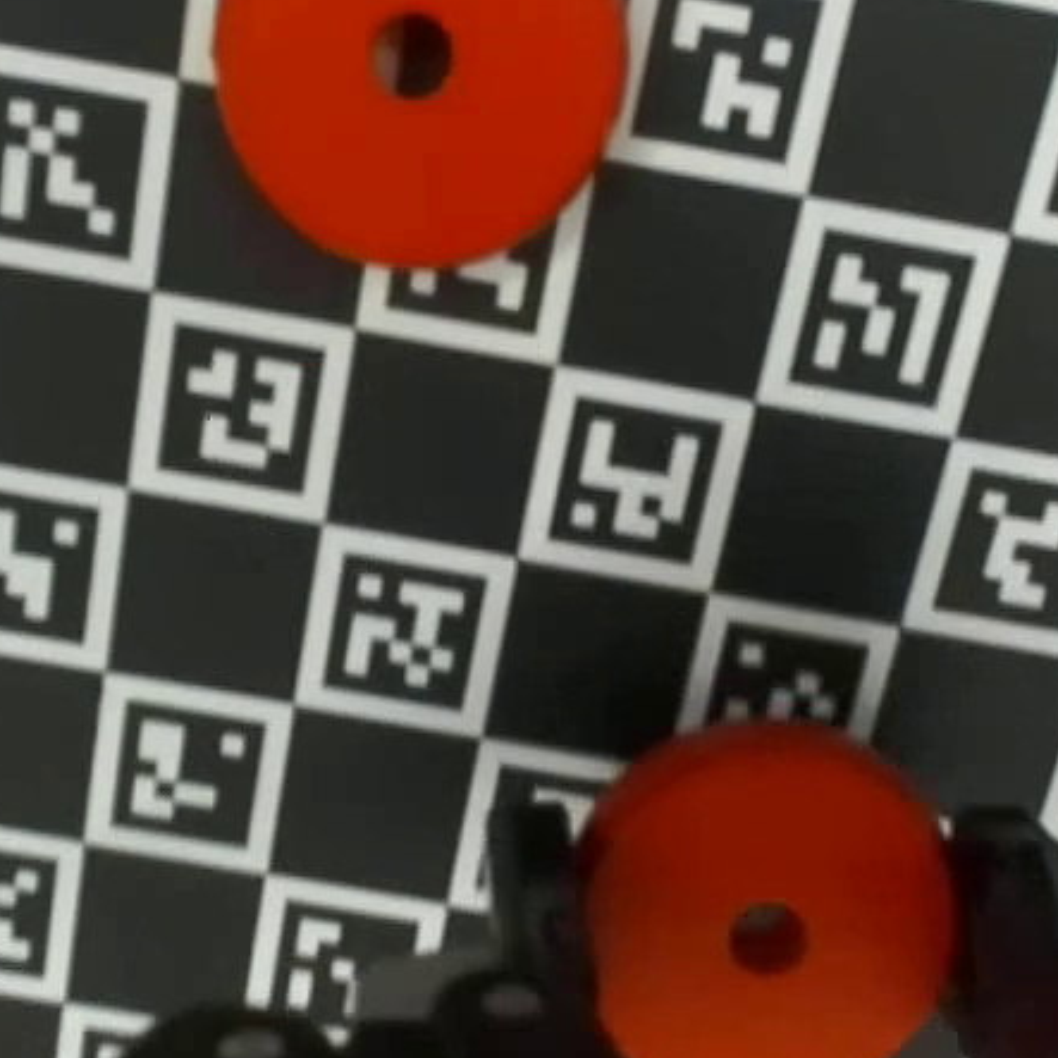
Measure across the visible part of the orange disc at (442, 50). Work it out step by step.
Real span ≈ 3.6 cm
Opposite edges: (216, 50), (624, 50)
Apparent span = 624 - 216 = 408 px
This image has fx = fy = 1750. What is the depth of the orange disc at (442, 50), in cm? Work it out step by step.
Distance from the camera = focal length × real span / apparent span = 1750 × 3.6 / 408 = 15.4 cm
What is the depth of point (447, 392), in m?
0.174
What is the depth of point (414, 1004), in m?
0.138
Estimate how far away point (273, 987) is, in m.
0.197
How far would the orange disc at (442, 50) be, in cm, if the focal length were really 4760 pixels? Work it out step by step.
Distance from the camera = focal length × real span / apparent span = 4760 × 3.6 / 408 = 42.0 cm
